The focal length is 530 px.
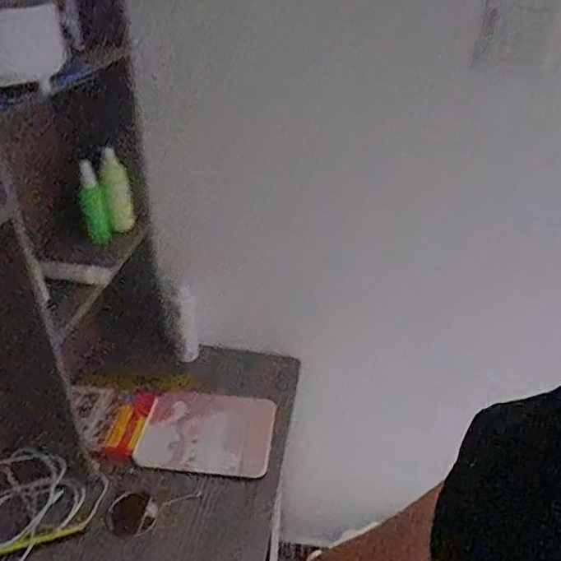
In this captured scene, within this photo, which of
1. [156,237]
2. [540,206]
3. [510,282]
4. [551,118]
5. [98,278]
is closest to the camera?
[551,118]

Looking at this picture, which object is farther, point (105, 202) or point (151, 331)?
point (151, 331)

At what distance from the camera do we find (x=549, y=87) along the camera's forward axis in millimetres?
404

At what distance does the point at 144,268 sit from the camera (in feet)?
2.985

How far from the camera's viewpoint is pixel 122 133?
2.461ft

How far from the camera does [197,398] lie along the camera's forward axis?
869 millimetres

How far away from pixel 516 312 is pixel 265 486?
48.3 centimetres

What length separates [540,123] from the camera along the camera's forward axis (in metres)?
0.476

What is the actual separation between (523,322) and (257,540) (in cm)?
53.8

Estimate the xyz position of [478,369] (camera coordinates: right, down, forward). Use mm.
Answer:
(358, 161, 950)

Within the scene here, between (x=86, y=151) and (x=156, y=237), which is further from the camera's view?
(x=156, y=237)

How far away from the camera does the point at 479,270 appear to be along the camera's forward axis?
79.4 cm

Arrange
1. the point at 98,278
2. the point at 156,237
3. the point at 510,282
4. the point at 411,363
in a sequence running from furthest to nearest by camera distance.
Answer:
the point at 411,363
the point at 156,237
the point at 510,282
the point at 98,278

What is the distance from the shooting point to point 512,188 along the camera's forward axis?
0.602 metres

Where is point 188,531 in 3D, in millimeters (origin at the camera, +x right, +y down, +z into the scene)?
(-123, 337, 704)

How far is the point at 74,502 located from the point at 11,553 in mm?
89

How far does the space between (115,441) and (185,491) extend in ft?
0.434

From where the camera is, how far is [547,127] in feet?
1.600

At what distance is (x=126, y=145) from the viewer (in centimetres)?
76.4

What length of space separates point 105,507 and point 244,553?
20.1 cm

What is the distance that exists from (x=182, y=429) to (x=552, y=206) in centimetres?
61.3

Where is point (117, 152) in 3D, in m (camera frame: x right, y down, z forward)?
(-0.238, -0.186, 0.765)

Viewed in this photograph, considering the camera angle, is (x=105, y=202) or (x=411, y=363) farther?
(x=411, y=363)
